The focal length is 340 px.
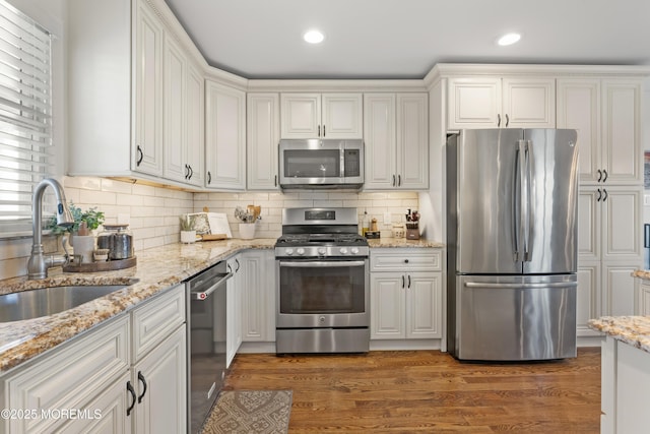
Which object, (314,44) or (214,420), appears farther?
(314,44)

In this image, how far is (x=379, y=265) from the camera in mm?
2934

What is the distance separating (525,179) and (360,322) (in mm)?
1748

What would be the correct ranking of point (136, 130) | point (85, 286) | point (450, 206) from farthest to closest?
point (450, 206)
point (136, 130)
point (85, 286)

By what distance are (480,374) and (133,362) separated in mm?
2409

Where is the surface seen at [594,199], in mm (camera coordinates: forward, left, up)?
(2986, -2393, 153)

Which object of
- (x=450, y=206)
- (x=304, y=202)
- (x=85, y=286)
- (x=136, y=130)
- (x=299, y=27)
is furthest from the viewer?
(x=304, y=202)

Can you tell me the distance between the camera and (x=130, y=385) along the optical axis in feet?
3.67

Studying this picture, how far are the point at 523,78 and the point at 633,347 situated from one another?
9.09 ft

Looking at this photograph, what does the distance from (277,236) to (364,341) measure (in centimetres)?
135

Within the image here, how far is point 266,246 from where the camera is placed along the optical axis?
2898 millimetres

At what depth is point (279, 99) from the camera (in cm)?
324

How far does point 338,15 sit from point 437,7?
2.09 feet

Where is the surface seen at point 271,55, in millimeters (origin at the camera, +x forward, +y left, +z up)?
(2799, 444, 1343)

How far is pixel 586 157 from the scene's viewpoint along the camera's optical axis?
118 inches

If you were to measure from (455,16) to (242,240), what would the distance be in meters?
2.50

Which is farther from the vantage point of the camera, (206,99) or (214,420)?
(206,99)

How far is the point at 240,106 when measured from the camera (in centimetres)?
320

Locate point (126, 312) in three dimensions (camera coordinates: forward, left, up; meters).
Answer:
(1.12, 0.66, -0.32)

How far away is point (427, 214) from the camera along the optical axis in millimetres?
3285

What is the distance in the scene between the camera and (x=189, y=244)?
283 cm

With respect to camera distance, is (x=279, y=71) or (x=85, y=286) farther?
(x=279, y=71)

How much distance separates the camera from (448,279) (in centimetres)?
288
